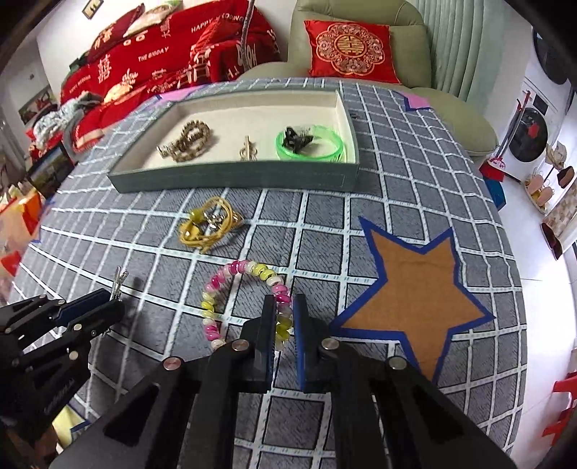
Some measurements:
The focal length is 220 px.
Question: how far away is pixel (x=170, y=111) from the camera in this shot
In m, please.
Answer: About 0.302 meters

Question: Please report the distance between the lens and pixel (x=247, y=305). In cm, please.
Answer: About 15.1 centimeters

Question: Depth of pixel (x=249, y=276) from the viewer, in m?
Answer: About 0.163 meters

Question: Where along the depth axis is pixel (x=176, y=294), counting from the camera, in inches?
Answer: About 6.2 inches

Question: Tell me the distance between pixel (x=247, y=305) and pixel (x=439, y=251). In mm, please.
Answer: About 170 millimeters

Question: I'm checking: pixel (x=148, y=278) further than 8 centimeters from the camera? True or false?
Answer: True

